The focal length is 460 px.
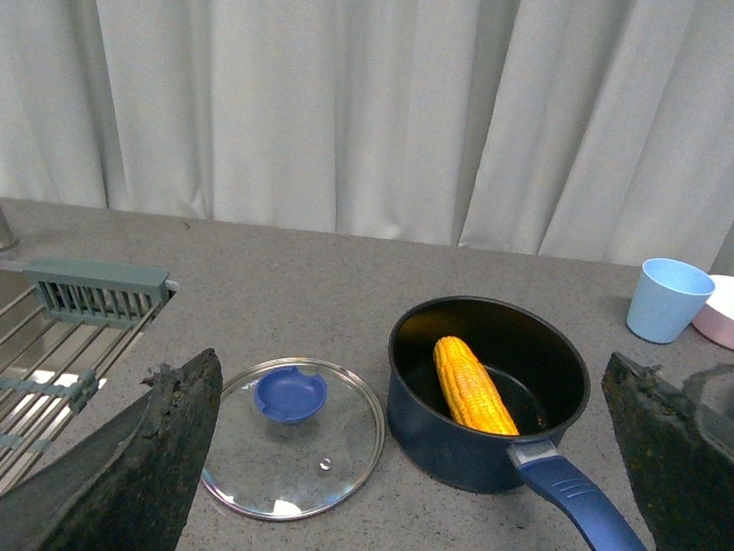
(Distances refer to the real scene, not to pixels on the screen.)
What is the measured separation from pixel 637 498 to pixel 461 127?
58.7 cm

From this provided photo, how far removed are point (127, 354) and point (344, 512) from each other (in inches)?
11.65

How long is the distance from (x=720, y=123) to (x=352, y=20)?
1.613 feet

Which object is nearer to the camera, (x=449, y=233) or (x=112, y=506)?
(x=112, y=506)

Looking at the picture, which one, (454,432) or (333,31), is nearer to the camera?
(454,432)

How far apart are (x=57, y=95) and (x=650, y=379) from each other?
82.2cm

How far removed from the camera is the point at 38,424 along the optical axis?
1.607ft

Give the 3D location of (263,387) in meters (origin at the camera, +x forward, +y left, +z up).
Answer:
(0.393, 0.088, -0.090)

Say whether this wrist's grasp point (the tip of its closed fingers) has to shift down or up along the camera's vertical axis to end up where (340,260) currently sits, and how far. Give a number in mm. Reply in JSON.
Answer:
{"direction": "up", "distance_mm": 52}

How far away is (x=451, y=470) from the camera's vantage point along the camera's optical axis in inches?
14.31

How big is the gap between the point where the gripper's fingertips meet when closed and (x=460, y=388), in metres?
0.323

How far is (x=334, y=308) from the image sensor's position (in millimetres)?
576

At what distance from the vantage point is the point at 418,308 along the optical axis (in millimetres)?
435

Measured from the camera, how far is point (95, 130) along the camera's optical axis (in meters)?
0.718

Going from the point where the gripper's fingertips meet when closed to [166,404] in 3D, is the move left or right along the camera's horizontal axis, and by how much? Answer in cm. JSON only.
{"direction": "left", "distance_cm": 4.4}

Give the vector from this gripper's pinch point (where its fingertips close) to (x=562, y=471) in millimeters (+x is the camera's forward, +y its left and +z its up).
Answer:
(198, -119, -106)

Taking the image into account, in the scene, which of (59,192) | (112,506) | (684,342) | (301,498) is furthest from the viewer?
(59,192)

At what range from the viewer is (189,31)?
2.008ft

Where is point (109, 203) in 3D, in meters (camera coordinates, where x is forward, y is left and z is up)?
(0.789, 0.446, 0.137)

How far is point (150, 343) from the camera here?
1.663ft

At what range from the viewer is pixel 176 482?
80mm

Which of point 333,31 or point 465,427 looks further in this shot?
point 333,31

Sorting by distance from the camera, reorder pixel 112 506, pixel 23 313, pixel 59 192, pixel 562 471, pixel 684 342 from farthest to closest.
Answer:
pixel 59 192 > pixel 23 313 > pixel 684 342 > pixel 562 471 > pixel 112 506

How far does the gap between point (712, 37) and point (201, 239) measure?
28.33 inches

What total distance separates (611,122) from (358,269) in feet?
1.256

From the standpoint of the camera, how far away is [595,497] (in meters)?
0.277

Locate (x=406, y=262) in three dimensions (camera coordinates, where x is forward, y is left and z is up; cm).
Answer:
(67.9, -6.0, 3.0)
